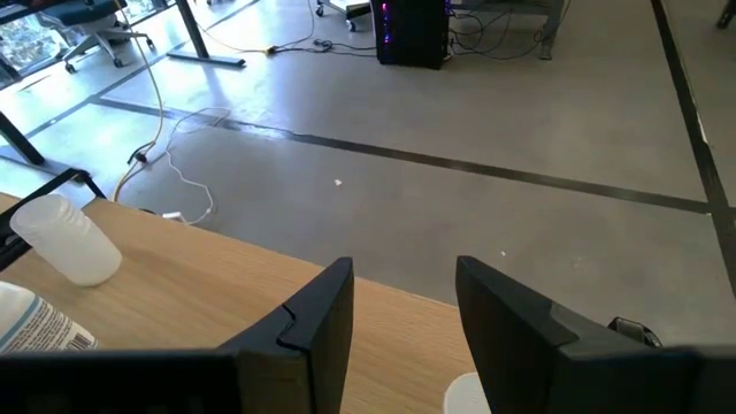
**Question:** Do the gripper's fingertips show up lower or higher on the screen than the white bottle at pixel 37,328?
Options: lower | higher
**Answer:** higher

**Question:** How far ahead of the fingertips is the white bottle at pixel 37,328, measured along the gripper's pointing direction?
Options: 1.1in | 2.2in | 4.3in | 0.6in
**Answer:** 2.2in

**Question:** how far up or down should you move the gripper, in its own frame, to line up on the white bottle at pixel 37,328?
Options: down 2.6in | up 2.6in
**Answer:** down 2.6in

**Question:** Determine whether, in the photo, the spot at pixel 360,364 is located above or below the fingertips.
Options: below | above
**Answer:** below

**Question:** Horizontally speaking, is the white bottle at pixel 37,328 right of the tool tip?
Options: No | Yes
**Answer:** No

